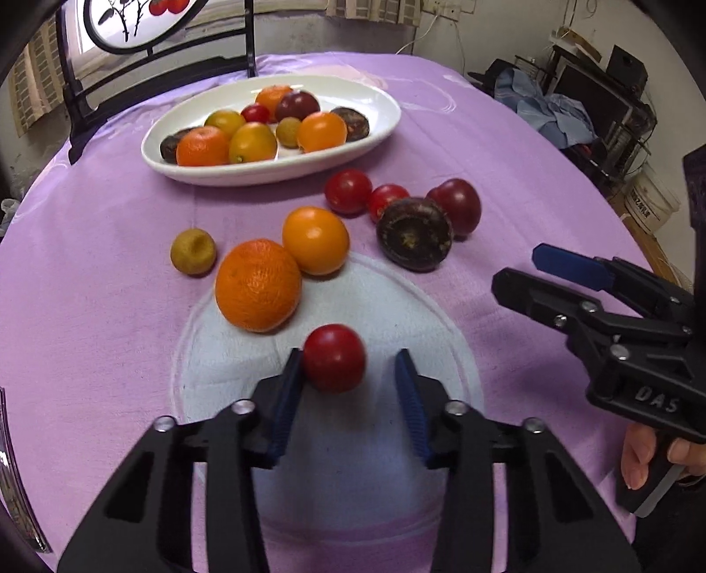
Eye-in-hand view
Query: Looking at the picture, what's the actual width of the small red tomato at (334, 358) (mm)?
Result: About 27 mm across.
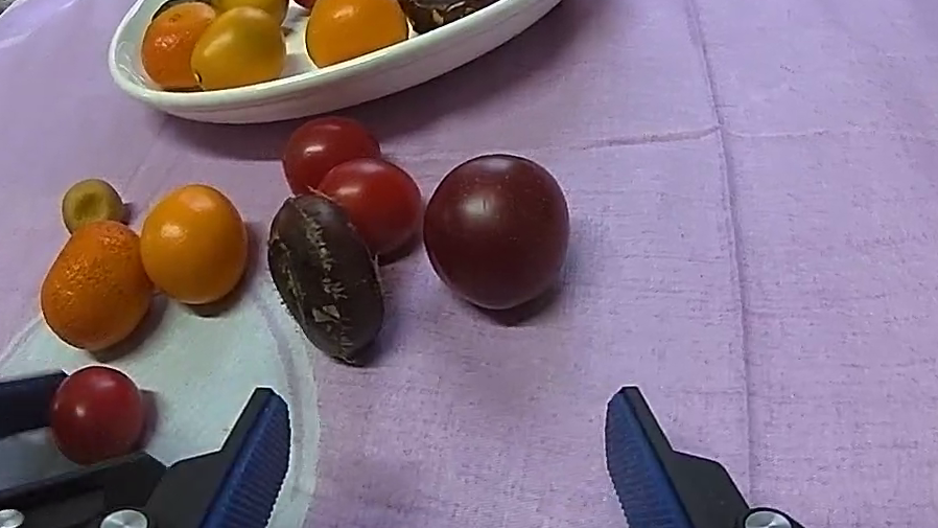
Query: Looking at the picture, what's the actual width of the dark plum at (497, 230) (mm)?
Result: About 37 mm across.
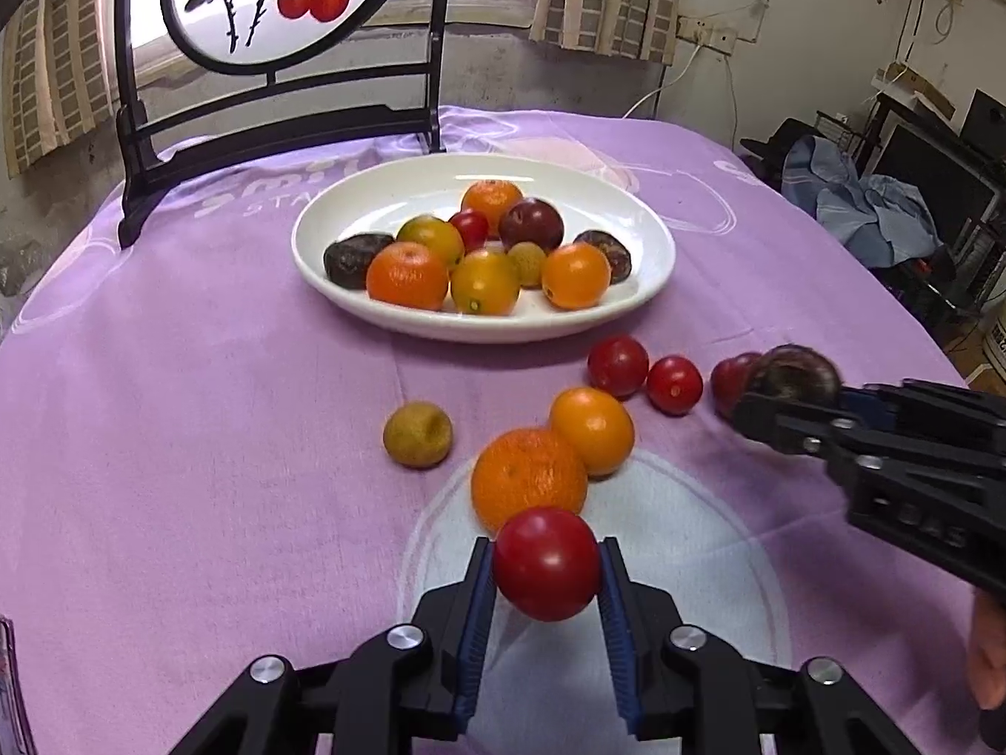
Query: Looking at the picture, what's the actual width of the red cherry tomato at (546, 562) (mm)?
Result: About 26 mm across.
